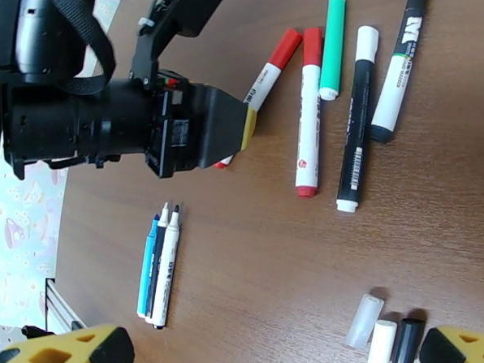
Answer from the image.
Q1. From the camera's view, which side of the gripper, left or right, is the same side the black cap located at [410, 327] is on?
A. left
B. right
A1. B

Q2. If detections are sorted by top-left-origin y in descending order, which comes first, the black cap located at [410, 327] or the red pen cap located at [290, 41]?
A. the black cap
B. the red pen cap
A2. A

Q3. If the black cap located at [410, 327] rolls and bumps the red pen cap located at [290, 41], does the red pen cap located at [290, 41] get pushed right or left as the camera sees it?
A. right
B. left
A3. B

